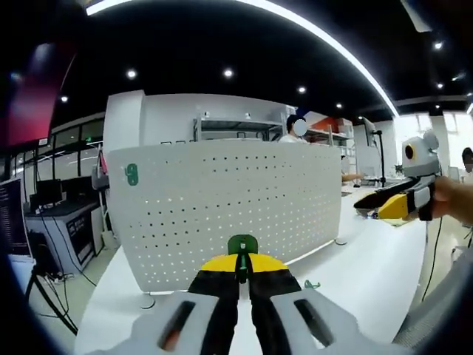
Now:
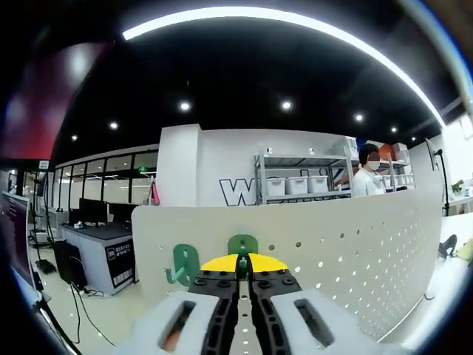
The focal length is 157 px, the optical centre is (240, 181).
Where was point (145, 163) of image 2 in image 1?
[91, 132]
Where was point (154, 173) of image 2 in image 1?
[101, 142]
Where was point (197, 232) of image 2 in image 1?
[138, 156]
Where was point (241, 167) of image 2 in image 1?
[180, 130]
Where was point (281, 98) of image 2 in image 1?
[224, 67]
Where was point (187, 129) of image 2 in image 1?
[132, 96]
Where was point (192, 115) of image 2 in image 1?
[138, 82]
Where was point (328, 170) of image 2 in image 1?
[265, 134]
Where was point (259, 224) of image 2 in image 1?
[161, 151]
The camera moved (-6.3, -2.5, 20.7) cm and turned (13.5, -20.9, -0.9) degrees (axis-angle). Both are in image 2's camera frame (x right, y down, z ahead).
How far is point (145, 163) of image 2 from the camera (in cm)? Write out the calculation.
In image 1: (91, 132)
Lens distortion: too large to triangulate
Depth ≈ 311.5 cm
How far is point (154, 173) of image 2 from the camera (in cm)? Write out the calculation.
In image 1: (101, 142)
Lens distortion: too large to triangulate
Depth ≈ 301.5 cm
